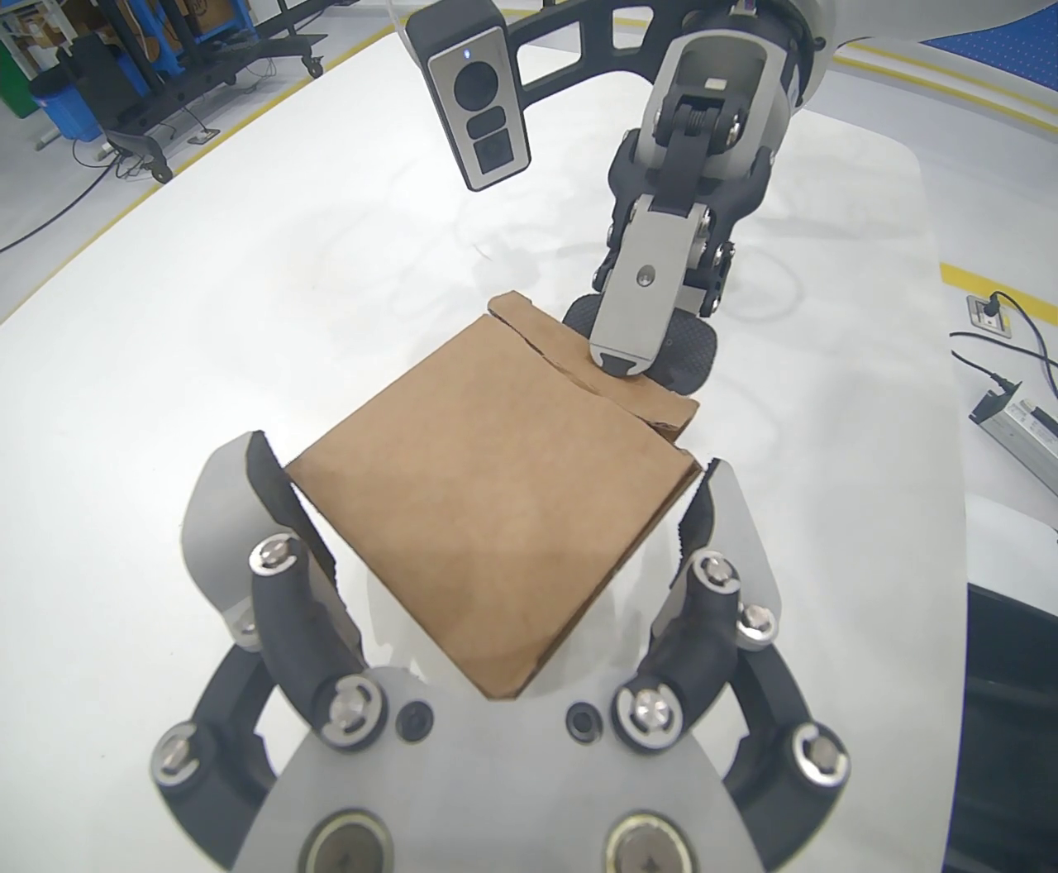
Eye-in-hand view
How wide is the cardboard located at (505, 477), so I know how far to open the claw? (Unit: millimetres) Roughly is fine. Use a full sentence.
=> A grasp on the cardboard located at (505, 477) requires a jaw opening of about 94mm.
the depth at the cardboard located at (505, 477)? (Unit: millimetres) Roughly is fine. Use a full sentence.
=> The cardboard located at (505, 477) is at a depth of 110mm.
